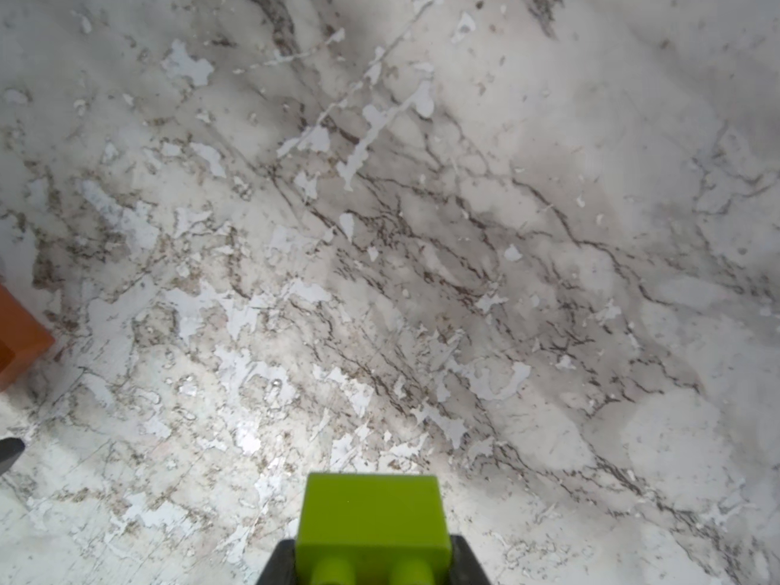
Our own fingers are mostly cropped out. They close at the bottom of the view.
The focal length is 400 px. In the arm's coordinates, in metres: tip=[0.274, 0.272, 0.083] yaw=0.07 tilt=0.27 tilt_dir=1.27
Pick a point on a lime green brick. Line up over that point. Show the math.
Lime green brick: pixel (375, 545)
Going straight down, the gripper lands at: (363, 565)
Offset right in the image ≈ 0.002 m
Offset up in the image ≈ 0.015 m
Image right, in the arm's axes = (cos(yaw), sin(yaw)) = (cos(0.07), sin(0.07)) = (0.998, 0.070)
Image up, in the arm's axes = (-sin(yaw), cos(yaw)) = (-0.070, 0.998)
Move = offset right × image right + offset up × image up = 0.002 × (0.998, 0.070) + 0.015 × (-0.070, 0.998) = (0.001, 0.015) m
New position = tip + move = (0.274, 0.272) + (0.001, 0.015) = (0.275, 0.287) m
Length of the move = √(0.001² + 0.015²) = 0.015 m
Lined up before the move (within 0.02 m)? 0.015 < 0.02, so yes
